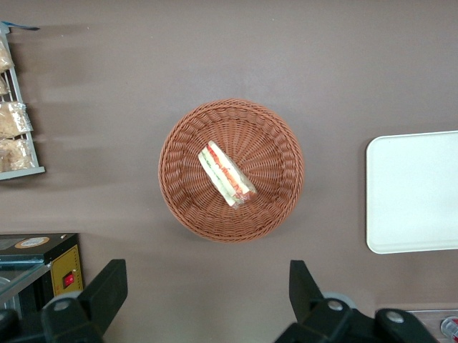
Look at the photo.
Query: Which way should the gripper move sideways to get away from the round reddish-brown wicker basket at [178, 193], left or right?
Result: right
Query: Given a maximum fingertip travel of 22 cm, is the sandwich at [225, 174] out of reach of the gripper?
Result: yes
